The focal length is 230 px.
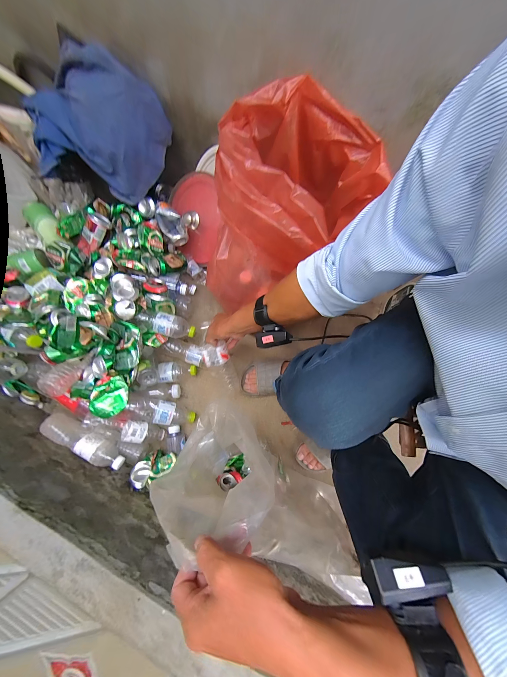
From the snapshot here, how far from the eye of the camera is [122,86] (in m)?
0.555

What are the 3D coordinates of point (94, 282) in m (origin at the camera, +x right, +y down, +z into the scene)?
(-0.454, -0.159, 0.663)

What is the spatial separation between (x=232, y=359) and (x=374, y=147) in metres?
0.639

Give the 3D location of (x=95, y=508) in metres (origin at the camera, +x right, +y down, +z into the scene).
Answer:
(-0.321, 0.344, 0.470)

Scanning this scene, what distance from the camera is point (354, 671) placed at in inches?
6.57

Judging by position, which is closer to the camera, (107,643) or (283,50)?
(107,643)

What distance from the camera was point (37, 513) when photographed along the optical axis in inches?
15.51

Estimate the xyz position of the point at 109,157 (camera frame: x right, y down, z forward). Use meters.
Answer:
(-0.396, -0.500, 0.640)

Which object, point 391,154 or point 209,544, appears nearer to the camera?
point 209,544

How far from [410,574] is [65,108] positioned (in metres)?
1.060

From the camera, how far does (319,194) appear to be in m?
0.602

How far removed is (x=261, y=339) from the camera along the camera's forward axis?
18.38 inches

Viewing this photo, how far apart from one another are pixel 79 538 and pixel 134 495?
0.187 meters

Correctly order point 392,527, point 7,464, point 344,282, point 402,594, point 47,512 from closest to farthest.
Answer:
point 402,594 → point 344,282 → point 392,527 → point 47,512 → point 7,464

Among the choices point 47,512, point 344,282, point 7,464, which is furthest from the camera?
point 7,464

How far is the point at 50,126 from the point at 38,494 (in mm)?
858

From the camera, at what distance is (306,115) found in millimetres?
450

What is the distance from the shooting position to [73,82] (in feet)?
1.824

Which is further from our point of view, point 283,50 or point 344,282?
point 283,50

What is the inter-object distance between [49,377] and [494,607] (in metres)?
0.822

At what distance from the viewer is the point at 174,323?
69.0cm

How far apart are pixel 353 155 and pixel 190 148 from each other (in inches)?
20.84

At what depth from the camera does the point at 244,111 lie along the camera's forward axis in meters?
0.445
